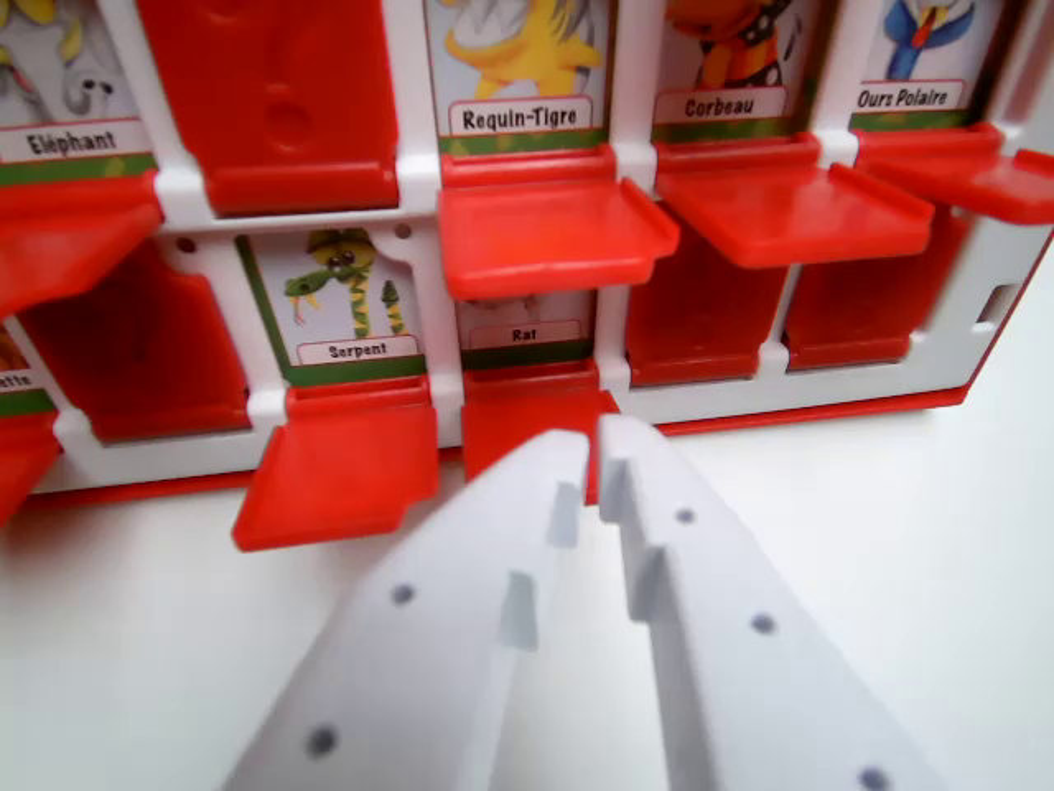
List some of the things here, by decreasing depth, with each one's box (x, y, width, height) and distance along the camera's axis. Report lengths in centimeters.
animal picture card: [456, 290, 140, 79]; 10.8 cm
animal picture card: [237, 229, 188, 157]; 10.0 cm
animal picture card: [0, 325, 54, 92]; 10.0 cm
animal picture card: [851, 0, 170, 130]; 8.9 cm
animal picture card: [652, 0, 180, 143]; 8.5 cm
animal picture card: [423, 0, 193, 155]; 8.0 cm
animal picture card: [0, 0, 155, 186]; 7.6 cm

